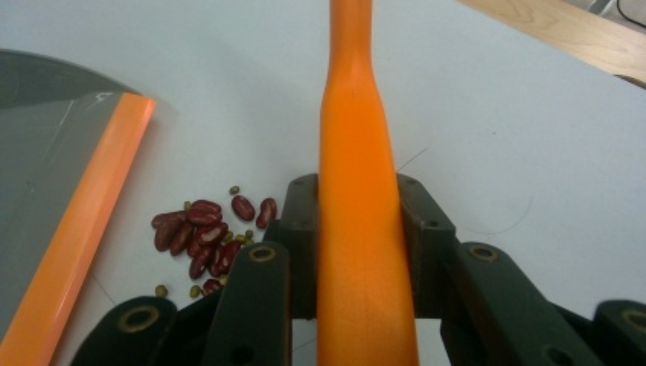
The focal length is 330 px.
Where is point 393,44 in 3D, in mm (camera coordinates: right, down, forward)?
(50, -96, 231)

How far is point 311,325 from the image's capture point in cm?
12.9

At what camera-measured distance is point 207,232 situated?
0.154 m

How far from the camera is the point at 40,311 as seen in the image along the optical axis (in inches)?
5.14

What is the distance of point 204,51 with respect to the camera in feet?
0.731

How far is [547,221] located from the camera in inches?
6.56

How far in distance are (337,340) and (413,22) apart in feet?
0.789

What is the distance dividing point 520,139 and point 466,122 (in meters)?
0.031

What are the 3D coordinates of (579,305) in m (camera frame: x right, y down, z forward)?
(0.115, 0.055, 0.147)

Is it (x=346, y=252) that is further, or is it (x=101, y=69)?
(x=101, y=69)

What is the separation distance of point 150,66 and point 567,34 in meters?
0.325

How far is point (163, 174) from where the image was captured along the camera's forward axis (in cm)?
17.5

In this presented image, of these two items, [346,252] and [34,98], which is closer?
[346,252]

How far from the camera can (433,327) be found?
0.443ft

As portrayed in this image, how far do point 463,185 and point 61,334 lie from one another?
198 mm

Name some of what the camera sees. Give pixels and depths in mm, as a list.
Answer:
- orange handle (358, 229): 84 mm

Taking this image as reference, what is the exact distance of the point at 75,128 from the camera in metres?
0.190

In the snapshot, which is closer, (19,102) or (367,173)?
(367,173)
